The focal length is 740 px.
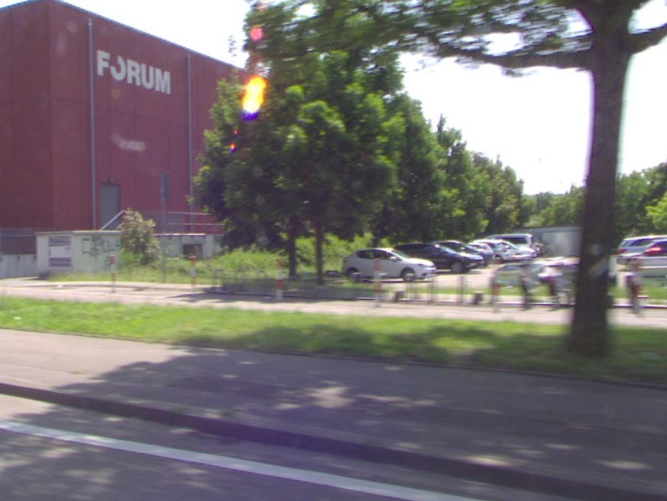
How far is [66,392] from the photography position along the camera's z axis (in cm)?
763

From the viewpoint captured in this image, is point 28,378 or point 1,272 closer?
point 28,378

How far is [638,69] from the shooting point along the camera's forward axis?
894 cm

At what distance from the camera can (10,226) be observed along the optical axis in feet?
107

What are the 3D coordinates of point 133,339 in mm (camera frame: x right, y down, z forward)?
(-3107, 1343, 11139)

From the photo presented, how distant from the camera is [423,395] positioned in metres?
7.55

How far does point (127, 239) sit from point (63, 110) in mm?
6445

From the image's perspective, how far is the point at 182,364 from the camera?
913 centimetres

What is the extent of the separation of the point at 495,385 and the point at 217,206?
23534 millimetres

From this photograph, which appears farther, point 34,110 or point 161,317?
point 34,110

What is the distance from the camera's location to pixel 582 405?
7207 mm

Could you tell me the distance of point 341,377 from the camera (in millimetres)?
8375

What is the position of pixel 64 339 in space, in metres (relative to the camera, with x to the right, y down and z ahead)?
(-4.30, 1.36, 11.25)

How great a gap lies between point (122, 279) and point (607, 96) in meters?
18.9

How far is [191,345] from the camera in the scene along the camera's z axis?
10.6 m

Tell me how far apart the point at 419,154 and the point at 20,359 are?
31.9 m

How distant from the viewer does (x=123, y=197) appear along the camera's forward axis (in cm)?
3628

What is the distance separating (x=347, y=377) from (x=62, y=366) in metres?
3.63

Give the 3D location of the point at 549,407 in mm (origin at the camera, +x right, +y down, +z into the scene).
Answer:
(1910, 1370, 7117)

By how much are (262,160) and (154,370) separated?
13356 millimetres

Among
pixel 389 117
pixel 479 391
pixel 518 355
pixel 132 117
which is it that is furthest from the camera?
pixel 132 117

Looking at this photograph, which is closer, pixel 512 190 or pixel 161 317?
pixel 161 317

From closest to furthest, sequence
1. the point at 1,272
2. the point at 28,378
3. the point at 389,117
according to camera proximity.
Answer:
the point at 28,378 < the point at 389,117 < the point at 1,272
